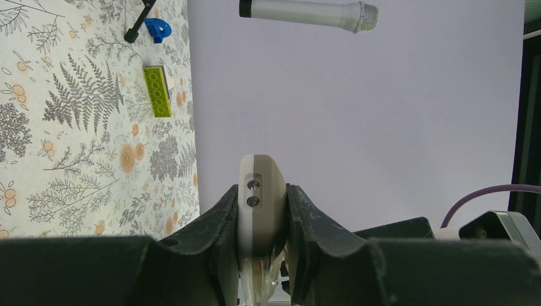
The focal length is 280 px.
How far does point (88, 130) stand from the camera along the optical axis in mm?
347

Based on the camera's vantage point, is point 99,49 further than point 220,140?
No

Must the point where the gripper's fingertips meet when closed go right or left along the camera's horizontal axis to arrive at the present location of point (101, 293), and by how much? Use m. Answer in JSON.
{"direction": "left", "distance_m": 0.017}

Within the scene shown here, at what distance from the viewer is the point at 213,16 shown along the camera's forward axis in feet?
2.573

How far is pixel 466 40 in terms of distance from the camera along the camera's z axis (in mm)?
765

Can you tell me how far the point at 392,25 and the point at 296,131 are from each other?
15.82 inches

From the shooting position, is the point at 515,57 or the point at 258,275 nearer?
the point at 258,275

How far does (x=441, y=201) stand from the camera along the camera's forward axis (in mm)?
833

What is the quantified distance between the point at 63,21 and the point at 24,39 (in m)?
0.063

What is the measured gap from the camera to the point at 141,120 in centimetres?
48.6

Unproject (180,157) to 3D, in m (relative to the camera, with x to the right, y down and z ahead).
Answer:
(-0.226, 0.003, 0.678)

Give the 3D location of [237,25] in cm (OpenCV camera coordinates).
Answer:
(-9.8, -37.7, 78.6)

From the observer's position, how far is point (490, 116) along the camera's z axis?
0.790m

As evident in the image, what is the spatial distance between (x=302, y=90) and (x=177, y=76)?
351mm

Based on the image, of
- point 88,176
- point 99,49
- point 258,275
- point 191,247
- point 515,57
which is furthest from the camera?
point 515,57

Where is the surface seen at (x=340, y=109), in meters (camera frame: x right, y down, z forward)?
(0.202, -0.136, 0.809)

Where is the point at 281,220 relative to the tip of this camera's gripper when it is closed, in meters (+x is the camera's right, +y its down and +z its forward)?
(0.006, 0.009, -0.032)

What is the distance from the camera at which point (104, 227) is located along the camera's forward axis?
37.6cm

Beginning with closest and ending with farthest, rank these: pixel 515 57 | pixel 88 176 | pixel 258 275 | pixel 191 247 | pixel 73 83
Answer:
pixel 191 247
pixel 258 275
pixel 73 83
pixel 88 176
pixel 515 57

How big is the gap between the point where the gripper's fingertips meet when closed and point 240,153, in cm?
69.4

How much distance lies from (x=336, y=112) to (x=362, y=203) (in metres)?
0.290

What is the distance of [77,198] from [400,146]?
31.13 inches

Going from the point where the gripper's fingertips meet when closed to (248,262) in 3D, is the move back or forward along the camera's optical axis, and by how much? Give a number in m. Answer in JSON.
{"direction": "back", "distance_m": 0.036}

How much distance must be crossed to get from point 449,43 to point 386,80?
20.0 cm

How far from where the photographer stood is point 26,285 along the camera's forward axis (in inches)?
1.21

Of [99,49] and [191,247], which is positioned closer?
[191,247]

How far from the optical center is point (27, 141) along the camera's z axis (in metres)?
0.262
